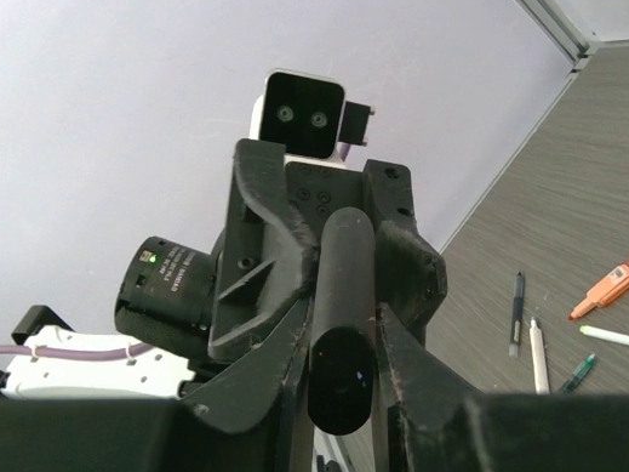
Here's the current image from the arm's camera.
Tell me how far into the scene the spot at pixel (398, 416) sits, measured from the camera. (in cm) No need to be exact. Around 7 centimeters
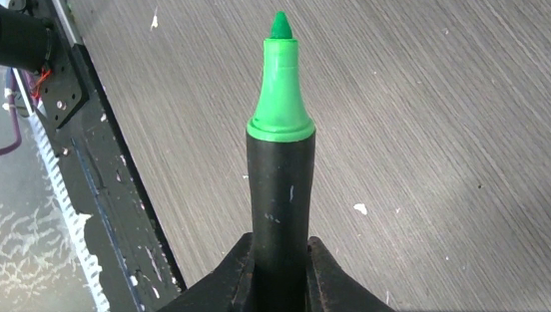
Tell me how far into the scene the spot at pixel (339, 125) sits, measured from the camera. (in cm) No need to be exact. Around 32 centimeters
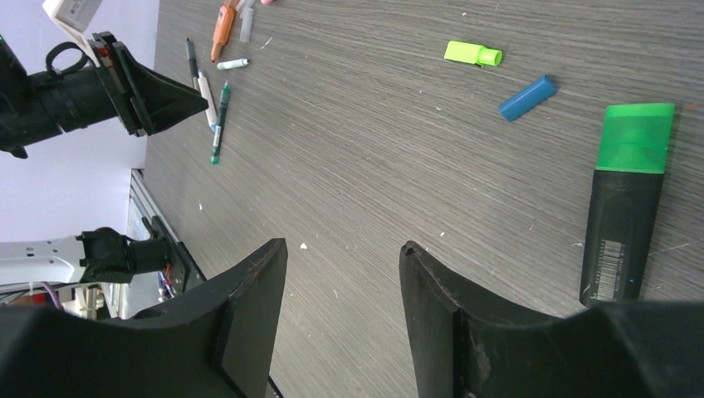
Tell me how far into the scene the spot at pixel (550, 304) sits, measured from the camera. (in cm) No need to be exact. Around 21 centimeters
